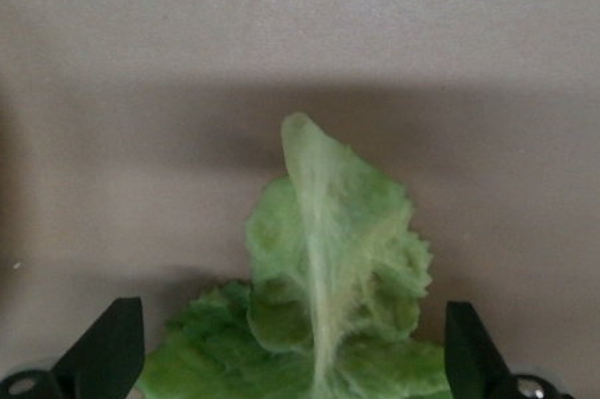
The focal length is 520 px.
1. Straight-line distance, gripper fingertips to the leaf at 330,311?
1.1 cm.
